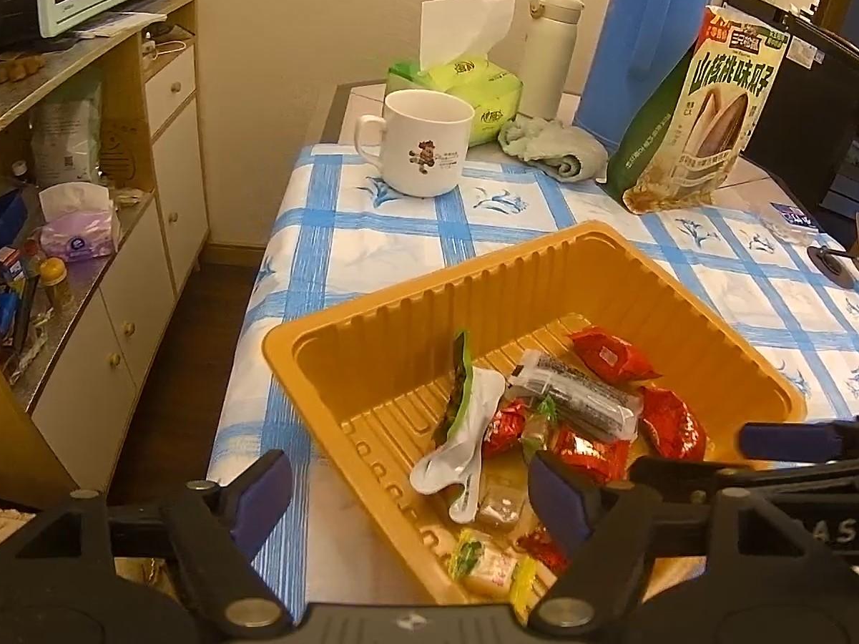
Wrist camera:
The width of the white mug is 10.3 cm.
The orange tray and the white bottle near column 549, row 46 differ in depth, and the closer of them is the orange tray.
